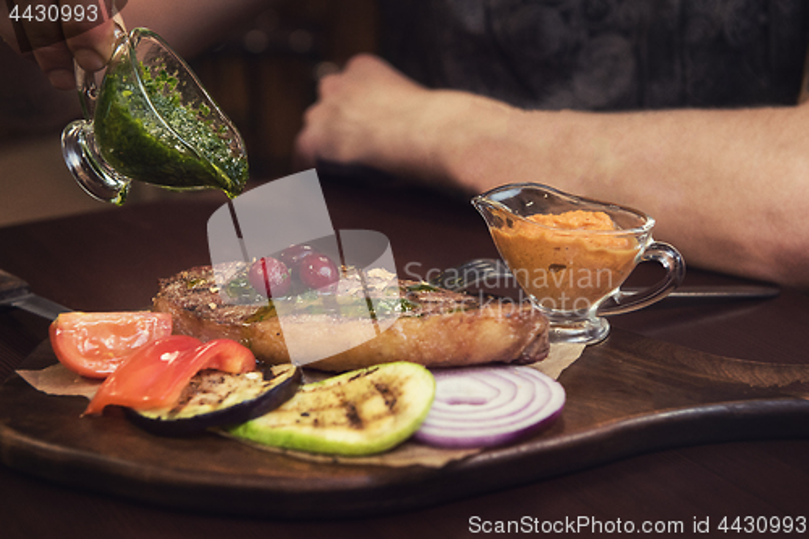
Estimate the actual length of the glass gravy boat seen at (x=575, y=256). Answer in a sentence.
The true length of the glass gravy boat seen at (x=575, y=256), not its pixel size, is 109mm.
The seared steak crust seen at (x=403, y=340) length? Answer in a sentence.
Physically, the seared steak crust seen at (x=403, y=340) is about 186mm in length.
Which object lies further away from the lens, the red onion slice seen at (x=489, y=407) or the glass gravy boat seen at (x=575, y=256)? Answer in a sentence.
From the camera's viewpoint, the farther of the red onion slice seen at (x=489, y=407) and the glass gravy boat seen at (x=575, y=256) is the glass gravy boat.
Camera distance of the seared steak crust seen at (x=403, y=340)? Answer in a sentence.
The distance from the camera to the seared steak crust seen at (x=403, y=340) is 414mm.
